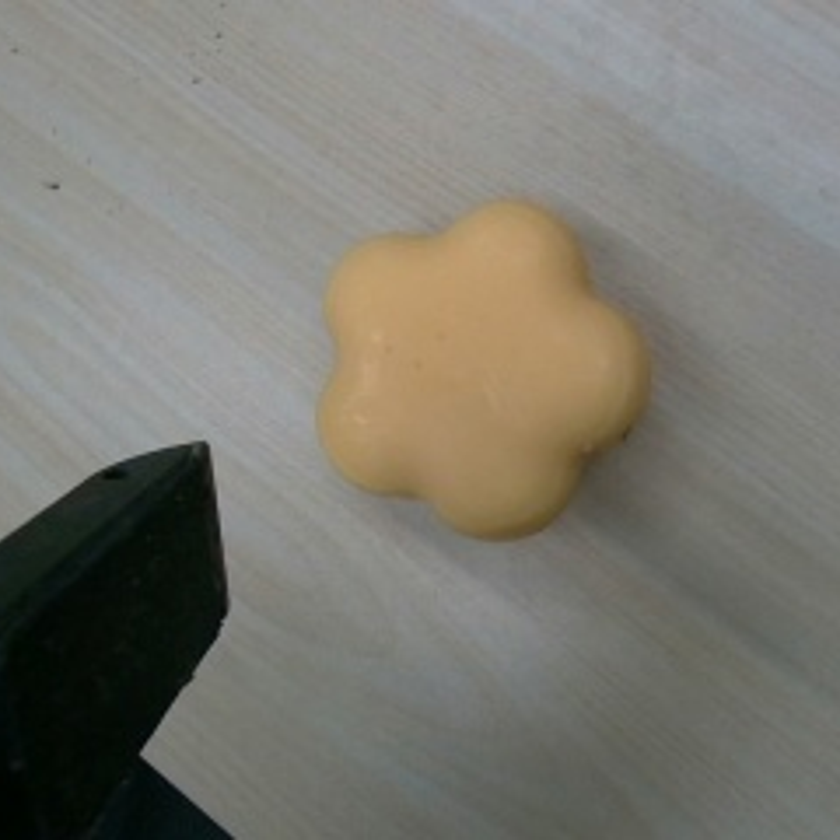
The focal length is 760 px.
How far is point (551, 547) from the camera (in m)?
0.17
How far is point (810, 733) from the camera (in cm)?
16.2
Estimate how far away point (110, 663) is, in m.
0.07
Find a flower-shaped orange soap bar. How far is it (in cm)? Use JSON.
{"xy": [481, 365], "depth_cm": 13.6}
